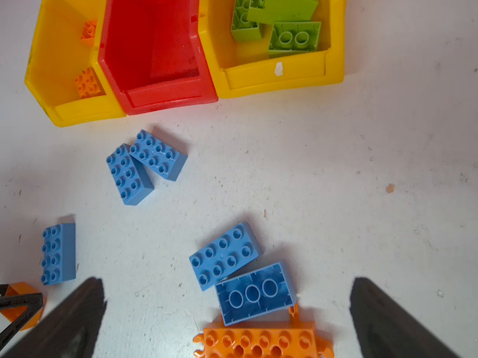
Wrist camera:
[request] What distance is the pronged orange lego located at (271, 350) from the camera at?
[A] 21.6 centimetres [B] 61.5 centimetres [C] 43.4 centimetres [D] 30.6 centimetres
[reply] A
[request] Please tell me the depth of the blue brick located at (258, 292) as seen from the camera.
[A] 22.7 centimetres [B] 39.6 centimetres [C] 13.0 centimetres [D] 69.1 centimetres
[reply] A
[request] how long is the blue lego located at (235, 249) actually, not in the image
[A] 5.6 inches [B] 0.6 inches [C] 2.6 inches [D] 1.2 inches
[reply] C
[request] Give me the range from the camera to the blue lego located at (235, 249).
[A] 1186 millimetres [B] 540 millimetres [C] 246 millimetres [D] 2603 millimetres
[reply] C
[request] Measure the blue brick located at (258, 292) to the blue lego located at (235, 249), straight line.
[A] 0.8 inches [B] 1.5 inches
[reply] B
